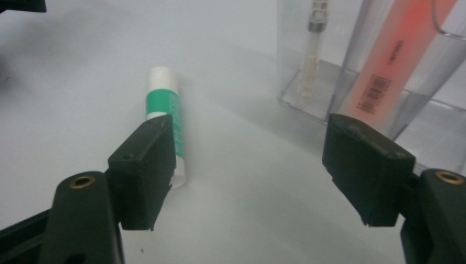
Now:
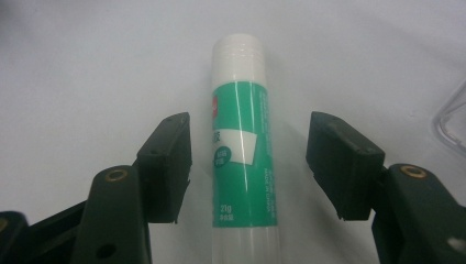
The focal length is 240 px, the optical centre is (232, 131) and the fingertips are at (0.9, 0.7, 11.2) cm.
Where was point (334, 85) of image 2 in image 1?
[224, 88]
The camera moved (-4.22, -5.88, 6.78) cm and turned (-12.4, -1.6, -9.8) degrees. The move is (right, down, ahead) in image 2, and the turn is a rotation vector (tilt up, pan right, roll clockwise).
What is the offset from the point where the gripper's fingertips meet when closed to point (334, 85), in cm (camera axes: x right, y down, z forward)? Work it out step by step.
In image 1: (224, 88)
Lens distortion: small
Corrected for the turn = (224, 88) rotated by (12.4, 1.6, 9.8) degrees = (243, 31)
Disparity in x = 243 - 334 = -91 px
Pixels from centre = 243 - 232 = 11 px
Depth = (focal length * move right - pixels from centre * move ahead) / disparity = (240 * (-4.22) - 11 * 6.78) / (-91) = (-1012.8 - 74.58) / (-91) = -1087.38 / (-91) = 11.9 cm
Right of the camera = (x - centre x) * depth / focal length = (334 - 232) * 11.9 / 240 = 5.1 cm
Down from the camera = (y - centre y) * depth / focal length = (85 - 131) * 11.9 / 240 = -2.3 cm
From the fingertips = (right, down, depth) - fingertips = (5.1, -2.3, 11.9) - (0.9, 0.7, 11.2) = (4.2, -3.0, 0.7) cm
Between the fingers? no
